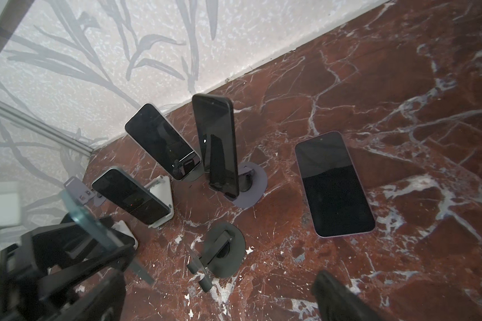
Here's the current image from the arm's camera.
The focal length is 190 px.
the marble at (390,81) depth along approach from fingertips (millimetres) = 262
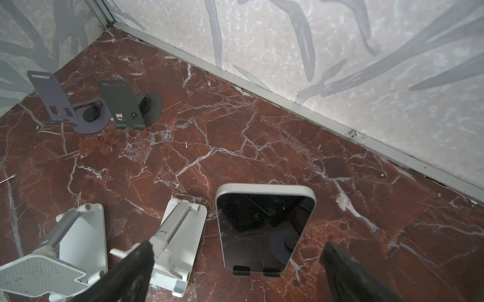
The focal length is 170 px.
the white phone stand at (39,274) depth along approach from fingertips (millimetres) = 47
